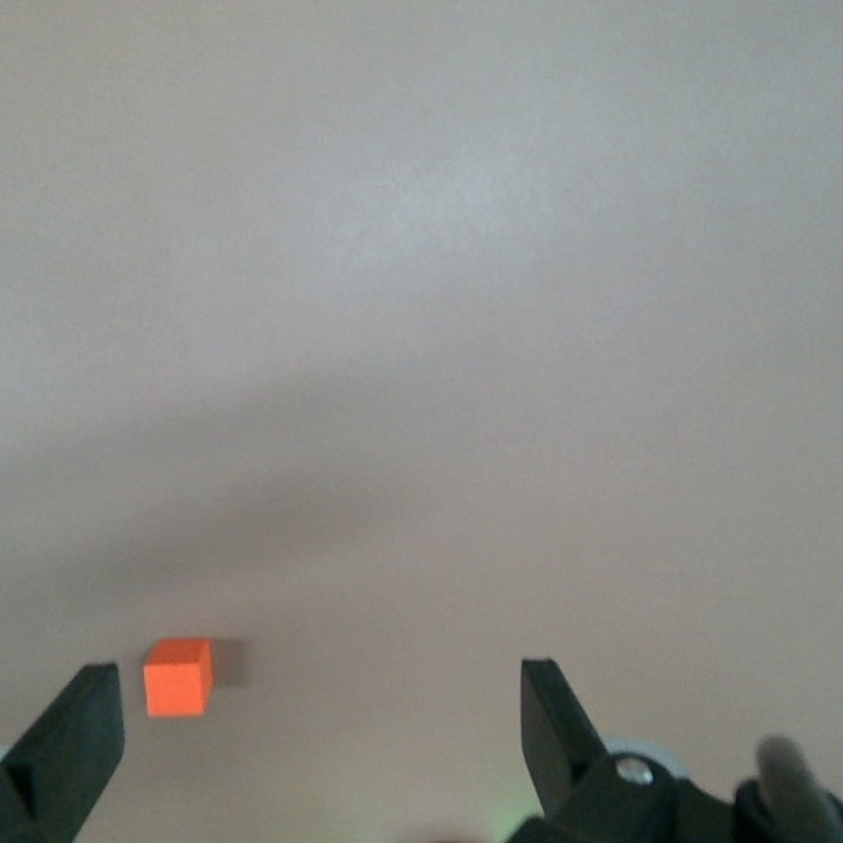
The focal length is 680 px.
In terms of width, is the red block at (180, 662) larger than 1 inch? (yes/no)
yes

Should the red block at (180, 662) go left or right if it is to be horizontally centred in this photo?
right

